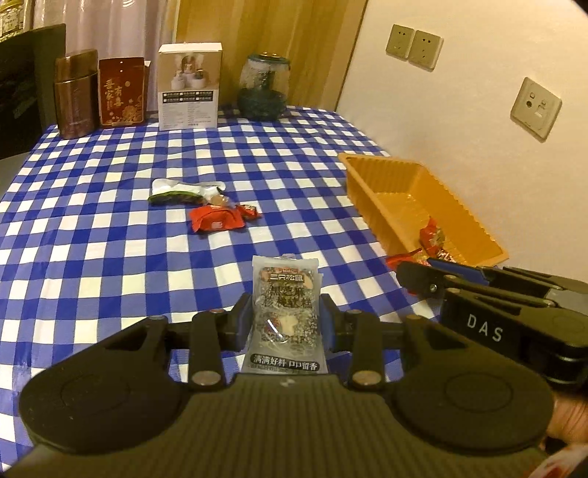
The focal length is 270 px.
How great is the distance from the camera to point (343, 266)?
13.48 inches

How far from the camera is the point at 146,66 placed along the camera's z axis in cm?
45.1

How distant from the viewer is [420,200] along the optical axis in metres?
0.492

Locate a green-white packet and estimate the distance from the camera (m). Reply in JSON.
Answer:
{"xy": [176, 191], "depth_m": 0.359}

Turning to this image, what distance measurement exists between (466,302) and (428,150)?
1.766 ft

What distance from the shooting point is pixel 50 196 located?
320 millimetres

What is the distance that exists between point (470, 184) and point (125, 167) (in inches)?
25.50

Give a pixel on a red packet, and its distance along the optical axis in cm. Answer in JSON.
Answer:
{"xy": [217, 219], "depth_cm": 33.9}

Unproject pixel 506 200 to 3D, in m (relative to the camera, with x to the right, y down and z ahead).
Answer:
(0.405, -0.058, 0.379)

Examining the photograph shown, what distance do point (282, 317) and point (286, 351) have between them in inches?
0.75

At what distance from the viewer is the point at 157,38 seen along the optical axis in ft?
3.399

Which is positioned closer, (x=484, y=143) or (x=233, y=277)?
(x=233, y=277)

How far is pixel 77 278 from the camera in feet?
0.806

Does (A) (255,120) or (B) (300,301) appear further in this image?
(A) (255,120)

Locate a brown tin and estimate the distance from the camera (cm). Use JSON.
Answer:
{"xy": [75, 96], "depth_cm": 40.1}

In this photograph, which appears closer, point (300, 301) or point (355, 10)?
point (300, 301)

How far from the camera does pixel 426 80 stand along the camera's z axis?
1.611ft

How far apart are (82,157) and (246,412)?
1.826 feet

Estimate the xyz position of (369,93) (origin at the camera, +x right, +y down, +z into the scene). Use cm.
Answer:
(23.3, -38.5, 66.8)

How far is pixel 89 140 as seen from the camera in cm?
45.5
